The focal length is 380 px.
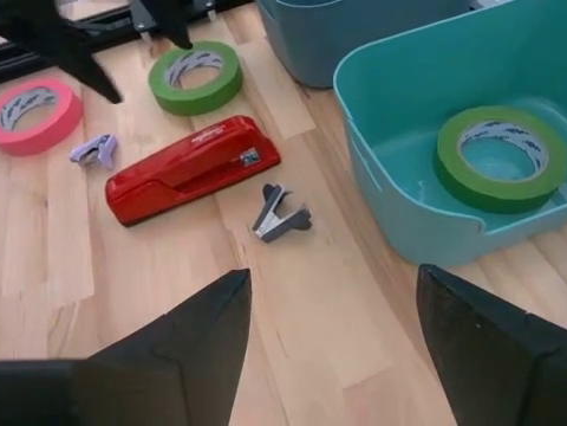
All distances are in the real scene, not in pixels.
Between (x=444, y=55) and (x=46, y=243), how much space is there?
0.446 metres

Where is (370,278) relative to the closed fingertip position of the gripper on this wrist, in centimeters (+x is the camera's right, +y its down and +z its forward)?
(6.3, 4.0, 23.2)

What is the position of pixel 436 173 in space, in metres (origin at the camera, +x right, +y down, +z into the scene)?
(0.156, -0.040, 0.381)

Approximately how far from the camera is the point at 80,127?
0.513m

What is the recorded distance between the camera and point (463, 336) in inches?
3.09

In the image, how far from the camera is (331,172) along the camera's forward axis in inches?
16.17

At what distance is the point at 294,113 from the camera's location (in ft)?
1.532

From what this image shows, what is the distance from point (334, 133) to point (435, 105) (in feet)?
0.367

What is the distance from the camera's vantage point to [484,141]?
0.393m

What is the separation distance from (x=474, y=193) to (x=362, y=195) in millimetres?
105

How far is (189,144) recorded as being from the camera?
0.381 meters

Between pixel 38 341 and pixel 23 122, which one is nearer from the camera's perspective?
pixel 38 341

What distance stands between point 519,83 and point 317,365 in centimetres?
36.2

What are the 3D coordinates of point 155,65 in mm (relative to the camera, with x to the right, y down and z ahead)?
(-171, -198, 524)

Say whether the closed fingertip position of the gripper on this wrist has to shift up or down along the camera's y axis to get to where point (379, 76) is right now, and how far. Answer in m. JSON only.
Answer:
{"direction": "up", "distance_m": 0.145}

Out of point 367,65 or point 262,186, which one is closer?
point 367,65

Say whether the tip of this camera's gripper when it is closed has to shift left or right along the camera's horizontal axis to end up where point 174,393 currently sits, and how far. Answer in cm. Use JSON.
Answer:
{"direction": "left", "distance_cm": 3.1}

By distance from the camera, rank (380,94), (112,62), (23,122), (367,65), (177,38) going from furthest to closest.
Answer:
(112,62), (23,122), (380,94), (367,65), (177,38)

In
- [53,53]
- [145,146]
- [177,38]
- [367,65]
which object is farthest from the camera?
[145,146]

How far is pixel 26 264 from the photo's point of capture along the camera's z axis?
1.327 feet

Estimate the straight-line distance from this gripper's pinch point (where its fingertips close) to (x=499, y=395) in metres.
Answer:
0.049

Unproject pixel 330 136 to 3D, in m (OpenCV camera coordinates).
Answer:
(0.054, -0.087, 0.438)

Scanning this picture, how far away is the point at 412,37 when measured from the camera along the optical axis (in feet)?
1.088

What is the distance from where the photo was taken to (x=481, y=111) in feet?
1.288

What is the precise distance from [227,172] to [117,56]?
32.8cm

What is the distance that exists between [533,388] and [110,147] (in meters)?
0.488

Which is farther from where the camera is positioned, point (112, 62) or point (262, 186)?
point (112, 62)
